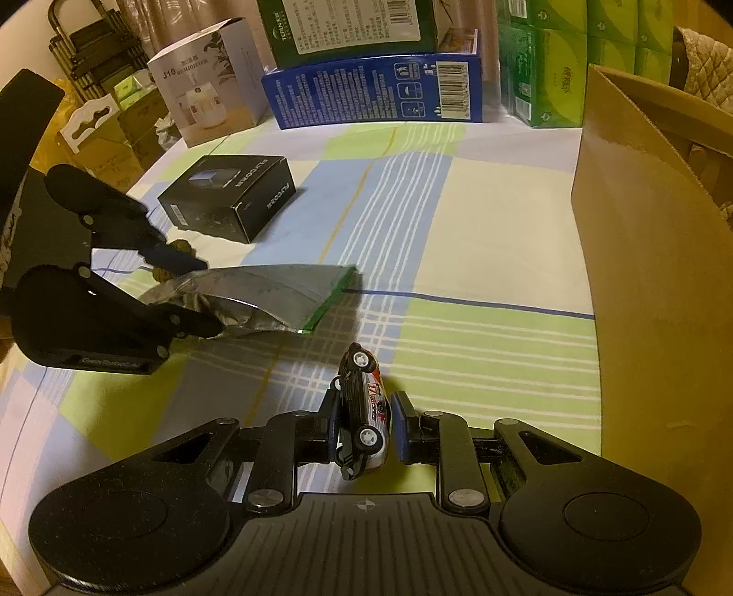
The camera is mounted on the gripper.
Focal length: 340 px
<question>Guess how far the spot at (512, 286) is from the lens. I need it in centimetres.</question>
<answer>21.5 centimetres</answer>
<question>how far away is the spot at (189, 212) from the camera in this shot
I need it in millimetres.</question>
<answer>290 millimetres</answer>
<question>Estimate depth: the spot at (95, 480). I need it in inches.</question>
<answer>1.9 inches</answer>
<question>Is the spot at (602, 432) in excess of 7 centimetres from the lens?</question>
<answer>yes</answer>
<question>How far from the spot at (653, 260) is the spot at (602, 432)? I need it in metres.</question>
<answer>0.097 metres</answer>
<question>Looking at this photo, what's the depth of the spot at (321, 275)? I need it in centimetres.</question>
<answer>22.0 centimetres</answer>
